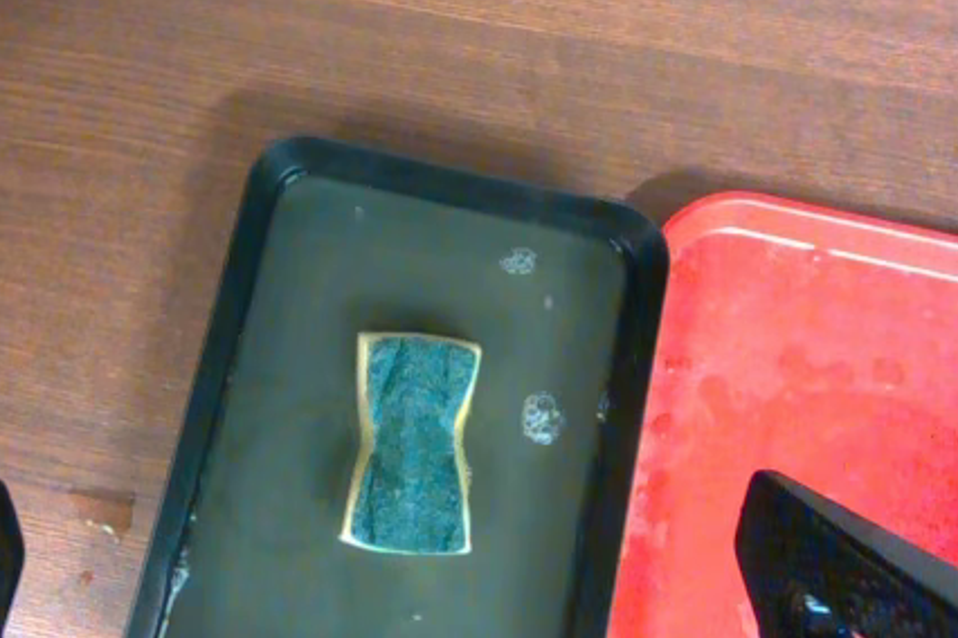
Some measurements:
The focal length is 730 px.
How far forward along the gripper's pointing direction does the red tray located at (880, 365) sit relative to the gripper's fingertips?
[A] 8.5 inches
[B] 13.3 inches
Answer:
A
How far forward along the gripper's pointing direction does the sponge located at (405, 517) sit relative to the gripper's fingertips?
[A] 6.1 inches
[B] 9.6 inches
Answer:
A
How big is the sideways gap from the hand to the sponge located at (405, 517), and which way (inches)?
Answer:
0.4 inches to the right
Determine the left-right offset of the red tray located at (880, 365) from the fingertips.
[A] 9.3 inches to the left
[B] 9.3 inches to the right
Answer:
B
How far do you have to raise or lower the gripper, in its own frame, to point straight at the sponge located at (405, 517)?
[A] 6.3 inches down
[B] 6.3 inches up
Answer:
A
